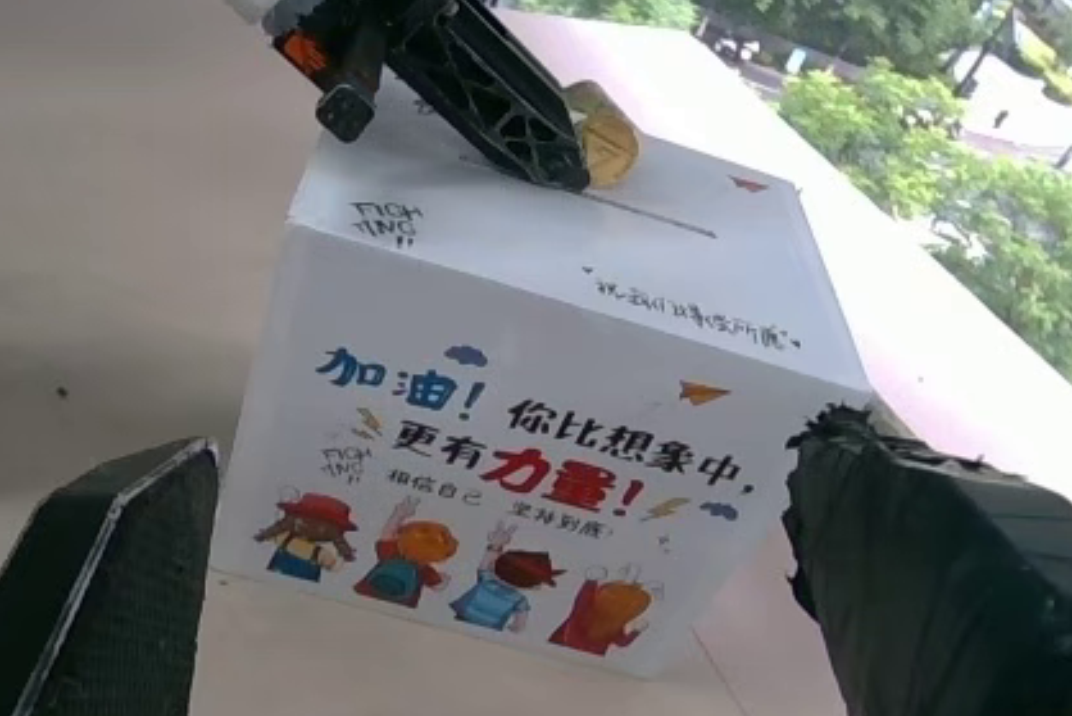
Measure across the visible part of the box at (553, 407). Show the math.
Actual size ≈ 16.4 cm
Opposite edges: (498, 640), (606, 191)
Size in pixels = √((606 − 498)² + (640 − 191)²) = 462 px
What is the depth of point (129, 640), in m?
0.075
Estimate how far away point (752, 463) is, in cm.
31.2
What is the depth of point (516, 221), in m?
0.304
